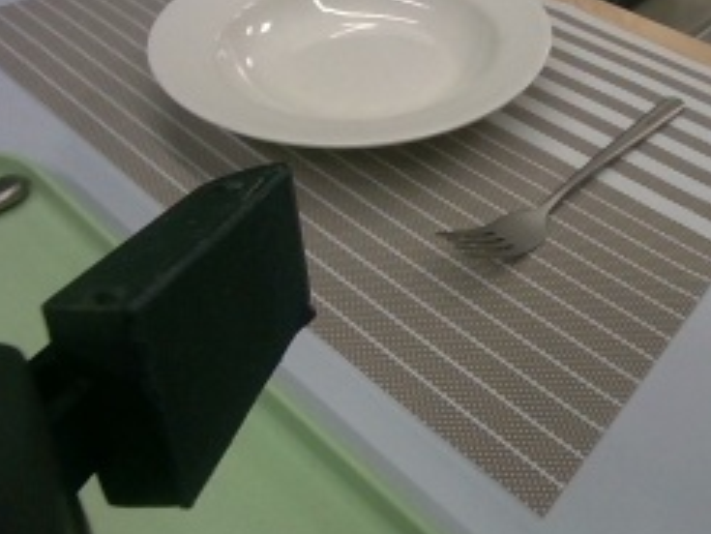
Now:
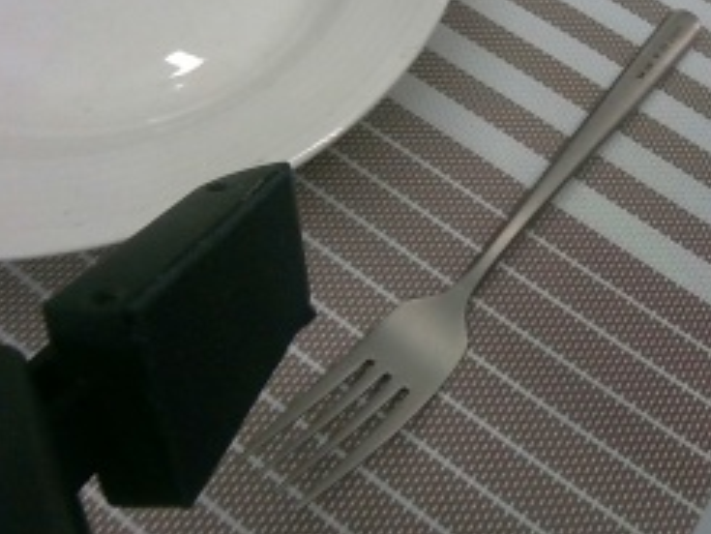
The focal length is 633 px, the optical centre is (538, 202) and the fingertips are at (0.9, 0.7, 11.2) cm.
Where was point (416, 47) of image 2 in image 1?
[512, 95]
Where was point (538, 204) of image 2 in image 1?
[584, 176]
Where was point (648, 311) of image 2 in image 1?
[653, 229]
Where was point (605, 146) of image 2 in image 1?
[626, 155]
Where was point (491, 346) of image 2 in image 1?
[561, 237]
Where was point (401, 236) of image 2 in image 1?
[505, 184]
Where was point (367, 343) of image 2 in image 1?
[488, 227]
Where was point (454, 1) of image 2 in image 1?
[538, 89]
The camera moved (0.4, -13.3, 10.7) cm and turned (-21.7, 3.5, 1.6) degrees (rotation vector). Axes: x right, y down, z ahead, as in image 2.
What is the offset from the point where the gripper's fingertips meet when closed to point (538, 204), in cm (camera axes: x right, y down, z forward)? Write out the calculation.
In image 1: (584, 176)
Lens distortion: small
Corrected for the turn = (584, 176) rotated by (21.7, -3.5, -1.6) degrees = (543, -81)
Shift in y = -81 - 204 = -285 px
Pixels from centre = -81 - 202 = -283 px
Depth = (focal length × move down - pixels from centre × move ahead) / shift = (633 × (-13.3) - (-283) × 10.7) / (-285) = (-8418.9 - (-3028.1)) / (-285) = -5390.8 / (-285) = 18.9 cm
Right of the camera = (x - centre x) × depth / focal length = (538 - 538) × 18.9 / 633 = 0.0 cm
Down from the camera = (y - centre y) × depth / focal length = (204 - 202) × 18.9 / 633 = 0.1 cm
From the fingertips = (right, down, depth) - fingertips = (0.0, 0.1, 18.9) - (0.9, 0.7, 11.2) = (-0.9, -0.6, 7.7) cm
Between the fingers? no
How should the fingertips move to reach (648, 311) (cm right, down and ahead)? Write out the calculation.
In image 1: (653, 229)
Lens distortion: small
Corrected for the turn = (653, 229) rotated by (21.7, -3.5, -1.6) degrees = (616, -21)
Shift in y = -21 - 311 = -332 px
Pixels from centre = -21 - 202 = -223 px
Depth = (focal length × move down - pixels from centre × move ahead) / shift = (633 × (-13.3) - (-223) × 10.7) / (-332) = (-8418.9 - (-2386.1)) / (-332) = -6032.8 / (-332) = 18.2 cm
Right of the camera = (x - centre x) × depth / focal length = (648 - 538) × 18.2 / 633 = 3.2 cm
Down from the camera = (y - centre y) × depth / focal length = (311 - 202) × 18.2 / 633 = 3.1 cm
From the fingertips = (right, down, depth) - fingertips = (3.2, 3.1, 18.2) - (0.9, 0.7, 11.2) = (2.3, 2.4, 7.0) cm
Between the fingers? no
